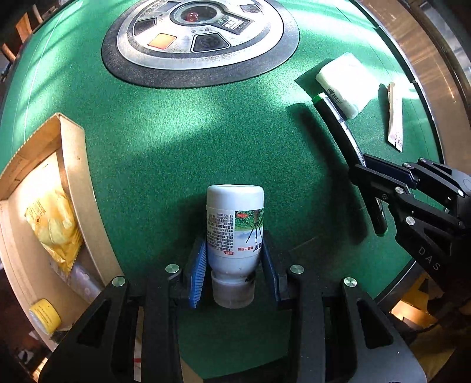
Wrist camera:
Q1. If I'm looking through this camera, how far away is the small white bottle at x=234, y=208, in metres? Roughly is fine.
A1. 0.09

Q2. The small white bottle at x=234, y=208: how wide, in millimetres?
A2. 29

